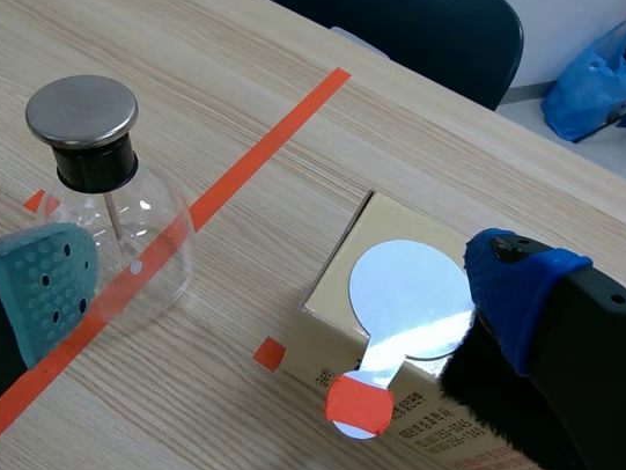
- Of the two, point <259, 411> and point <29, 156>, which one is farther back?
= point <29, 156>
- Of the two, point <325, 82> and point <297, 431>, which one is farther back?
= point <325, 82>
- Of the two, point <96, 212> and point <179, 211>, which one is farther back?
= point <179, 211>
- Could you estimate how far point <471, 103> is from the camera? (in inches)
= 20.8
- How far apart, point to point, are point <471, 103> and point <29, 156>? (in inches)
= 18.2
